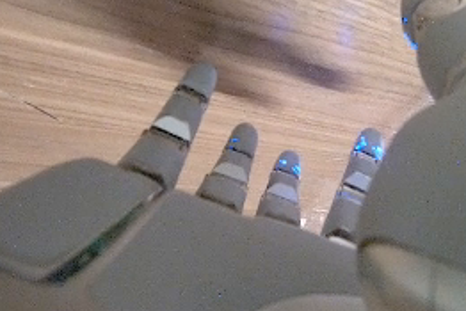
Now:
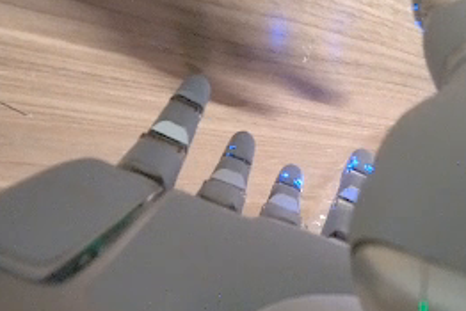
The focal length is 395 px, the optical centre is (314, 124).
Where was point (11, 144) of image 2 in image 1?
[41, 147]
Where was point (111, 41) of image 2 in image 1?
[135, 50]
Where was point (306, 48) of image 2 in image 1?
[311, 58]
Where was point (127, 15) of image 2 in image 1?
[150, 26]
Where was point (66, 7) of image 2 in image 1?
[98, 20]
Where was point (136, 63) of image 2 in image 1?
[156, 70]
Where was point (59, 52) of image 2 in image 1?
[89, 60]
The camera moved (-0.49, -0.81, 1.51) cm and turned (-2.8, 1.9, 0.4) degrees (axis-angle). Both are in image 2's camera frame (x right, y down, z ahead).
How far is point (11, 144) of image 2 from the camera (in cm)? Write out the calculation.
Match in image 1: (41, 147)
Lens distortion: small
Without the rotation = (41, 147) rotated by (2.8, -1.9, -0.4) degrees = (22, 130)
Shift in y = 130 − 144 = -14 px
Pixels from centre = 130 − 124 = 6 px
Depth = (focal length × move down − pixels from centre × move ahead) / shift = (395 × (-0.81) − 6 × 1.51) / (-14) = (-319.95 − 9.06) / (-14) = -329.01 / (-14) = 23.5 cm
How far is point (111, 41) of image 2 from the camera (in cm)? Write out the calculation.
Match in image 1: (135, 50)
Lens distortion: small, but non-square pixels can throw off triangulation
Depth ≈ 16.8 cm
